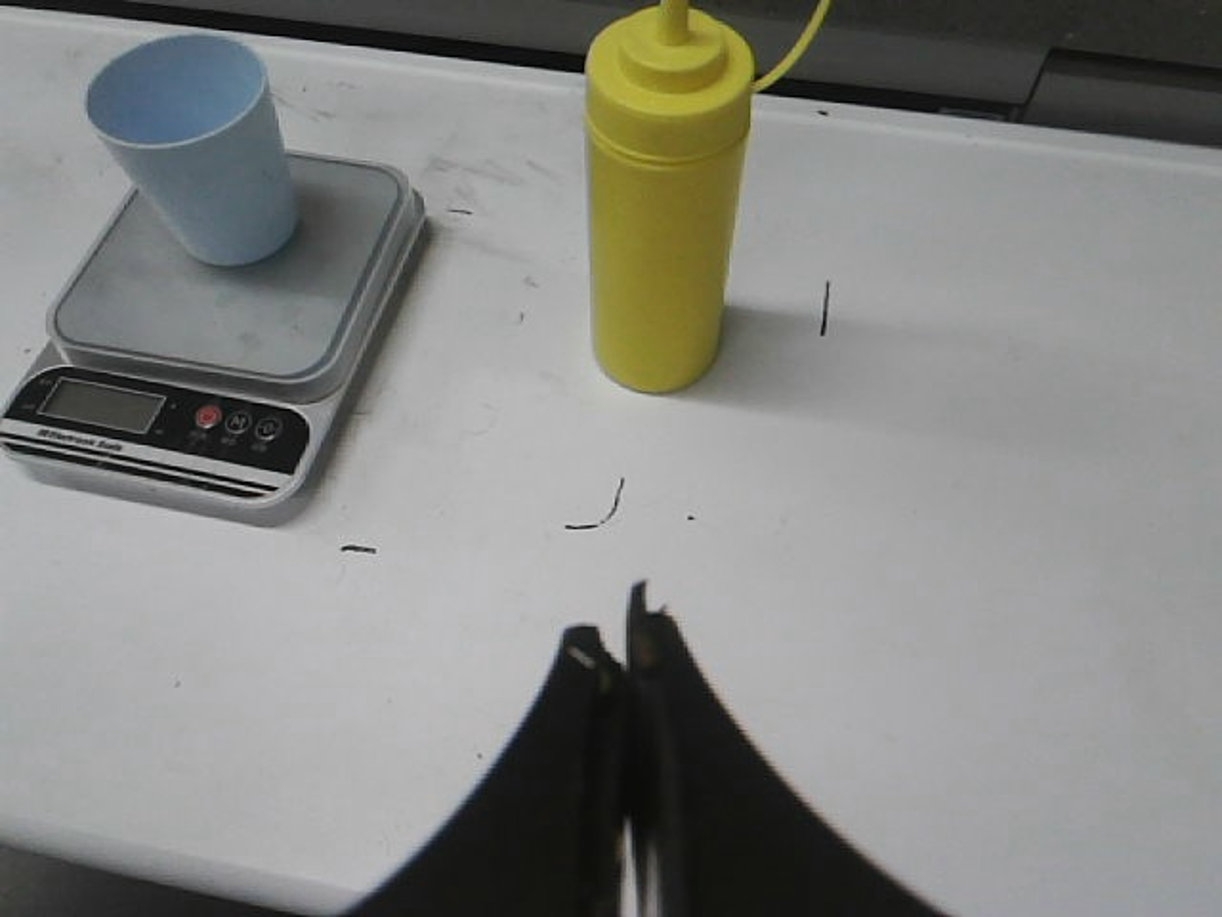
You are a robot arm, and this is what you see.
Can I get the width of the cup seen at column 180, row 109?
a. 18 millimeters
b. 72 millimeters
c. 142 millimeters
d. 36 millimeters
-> b. 72 millimeters
